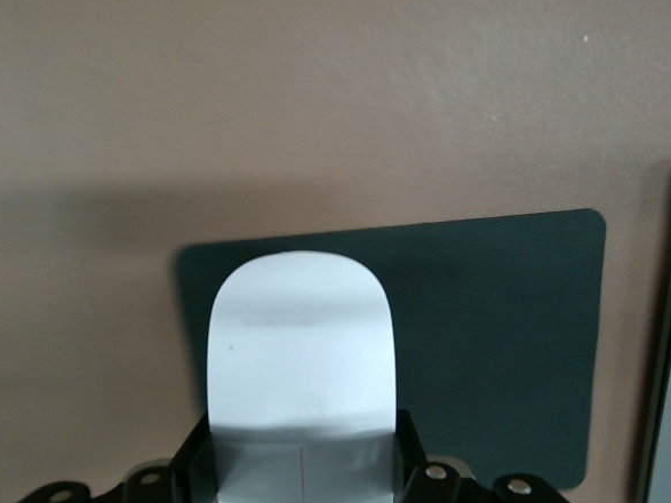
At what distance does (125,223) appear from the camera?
196mm

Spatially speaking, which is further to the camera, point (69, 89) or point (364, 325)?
point (69, 89)

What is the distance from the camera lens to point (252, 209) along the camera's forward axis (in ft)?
0.65

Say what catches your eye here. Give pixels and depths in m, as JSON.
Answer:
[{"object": "mouse", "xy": [300, 384], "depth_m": 0.139}]

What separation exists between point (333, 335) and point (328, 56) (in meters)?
0.12

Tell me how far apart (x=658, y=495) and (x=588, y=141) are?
20.8 centimetres

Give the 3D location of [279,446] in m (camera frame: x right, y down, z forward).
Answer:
(-0.018, 0.063, 0.140)

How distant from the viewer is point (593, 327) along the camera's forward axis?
0.22 m

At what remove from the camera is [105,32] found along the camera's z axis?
6.96 inches

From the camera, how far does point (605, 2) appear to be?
0.19 m

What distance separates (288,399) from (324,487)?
0.03 metres

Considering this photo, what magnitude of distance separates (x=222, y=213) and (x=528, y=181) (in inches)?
5.49

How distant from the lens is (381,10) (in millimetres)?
181

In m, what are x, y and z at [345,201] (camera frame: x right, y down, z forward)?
(0.005, -0.022, 0.200)

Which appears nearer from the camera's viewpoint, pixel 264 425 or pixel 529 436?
pixel 264 425

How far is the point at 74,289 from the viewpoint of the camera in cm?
20.2

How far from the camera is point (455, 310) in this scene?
8.51 inches
